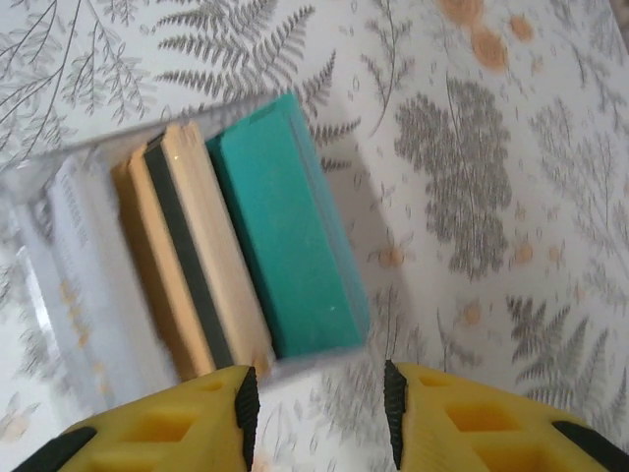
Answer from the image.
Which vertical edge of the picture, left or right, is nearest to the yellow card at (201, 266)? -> left
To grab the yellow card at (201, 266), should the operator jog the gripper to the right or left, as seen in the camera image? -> left
